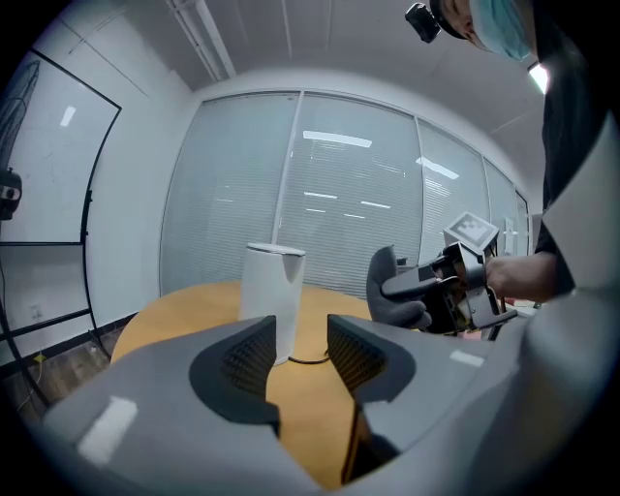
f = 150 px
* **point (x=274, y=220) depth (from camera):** 1.00m
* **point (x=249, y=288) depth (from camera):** 0.27m
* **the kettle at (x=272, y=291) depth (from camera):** 0.26m
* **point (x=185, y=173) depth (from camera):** 0.99m
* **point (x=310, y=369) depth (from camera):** 0.27m
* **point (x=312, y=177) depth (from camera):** 1.00m
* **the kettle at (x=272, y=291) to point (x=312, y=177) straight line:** 0.94m
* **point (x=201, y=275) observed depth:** 1.00m
